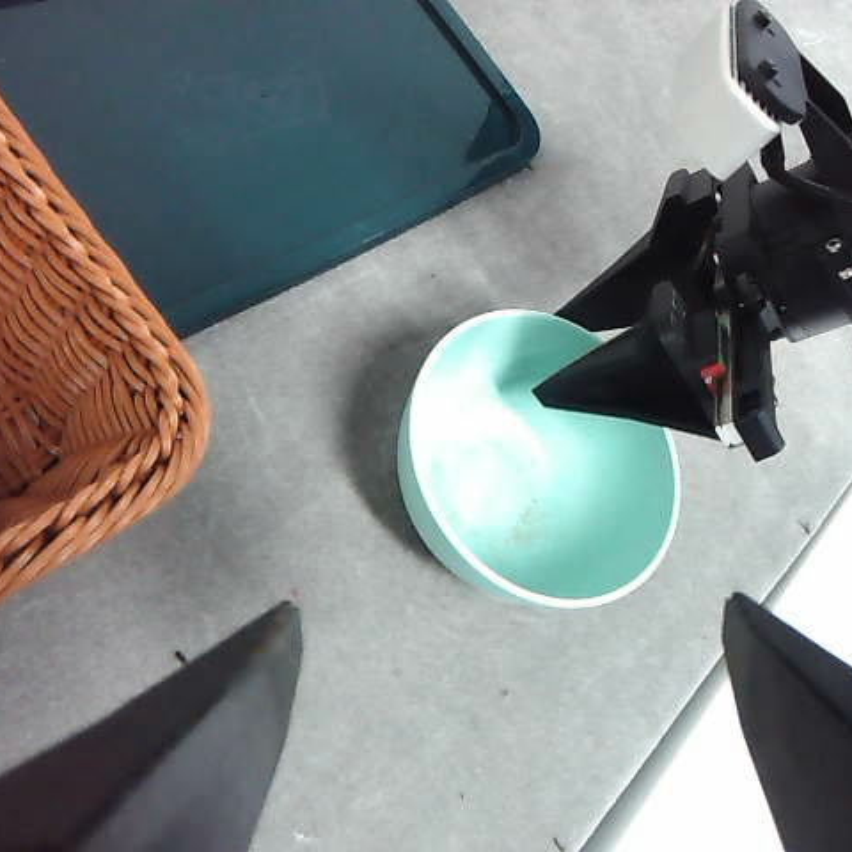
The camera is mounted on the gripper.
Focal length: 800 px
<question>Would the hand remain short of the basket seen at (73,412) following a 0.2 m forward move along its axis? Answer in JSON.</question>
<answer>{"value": false}</answer>
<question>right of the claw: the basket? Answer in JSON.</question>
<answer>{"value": false}</answer>
